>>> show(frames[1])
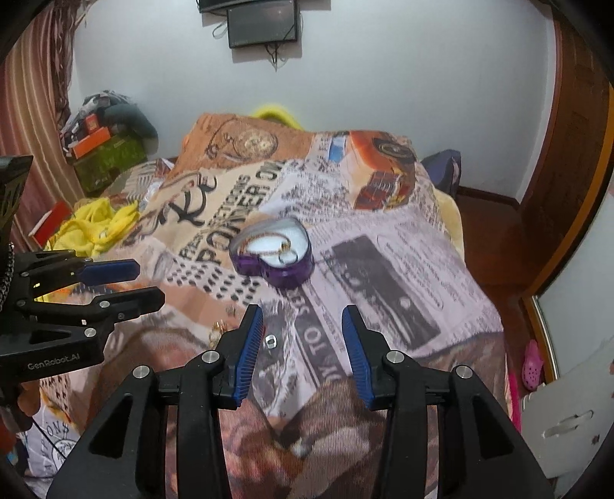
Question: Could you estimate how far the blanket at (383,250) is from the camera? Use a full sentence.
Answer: From the viewpoint of this photo, the blanket at (383,250) is 29.6 centimetres away.

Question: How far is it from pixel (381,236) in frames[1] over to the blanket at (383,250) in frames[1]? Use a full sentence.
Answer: Between pixel (381,236) in frames[1] and the blanket at (383,250) in frames[1], the distance is 2.5 centimetres.

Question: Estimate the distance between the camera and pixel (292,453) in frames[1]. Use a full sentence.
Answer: Pixel (292,453) in frames[1] lies at roughly 12.8 centimetres from the camera.

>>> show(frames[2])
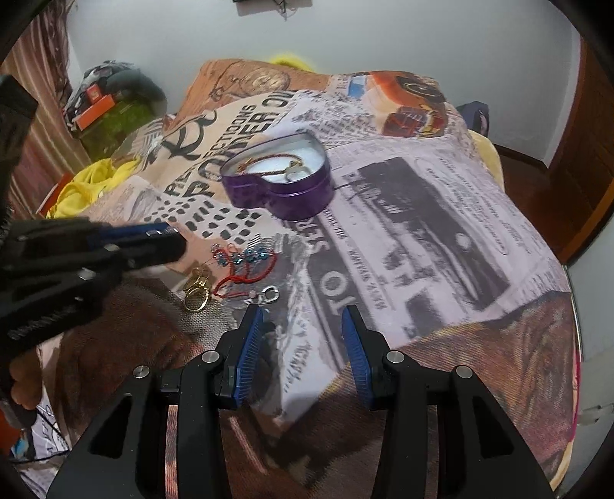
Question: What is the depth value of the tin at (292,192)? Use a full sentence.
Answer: The tin at (292,192) lies at roughly 16.8 centimetres from the camera.

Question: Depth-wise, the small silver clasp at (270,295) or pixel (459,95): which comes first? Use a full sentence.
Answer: Comparing the small silver clasp at (270,295) with pixel (459,95), the nearer to the camera is the small silver clasp at (270,295).

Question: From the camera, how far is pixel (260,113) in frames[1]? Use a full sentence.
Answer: The depth at pixel (260,113) in frames[1] is 125.6 centimetres.

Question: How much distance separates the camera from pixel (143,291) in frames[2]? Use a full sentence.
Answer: Pixel (143,291) in frames[2] appears at a camera distance of 14.5 centimetres.

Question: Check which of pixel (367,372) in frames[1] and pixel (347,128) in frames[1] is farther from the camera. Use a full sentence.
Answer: Seen from the camera, of pixel (367,372) in frames[1] and pixel (347,128) in frames[1] the further one is pixel (347,128) in frames[1].

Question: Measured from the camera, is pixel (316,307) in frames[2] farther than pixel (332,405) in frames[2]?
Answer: Yes.

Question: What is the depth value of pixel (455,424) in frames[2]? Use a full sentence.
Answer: Pixel (455,424) in frames[2] lies at roughly 4.4 centimetres from the camera.

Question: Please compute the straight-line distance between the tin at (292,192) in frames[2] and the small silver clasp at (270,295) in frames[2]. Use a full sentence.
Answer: The distance separating the tin at (292,192) in frames[2] and the small silver clasp at (270,295) in frames[2] is roughly 7.4 centimetres.

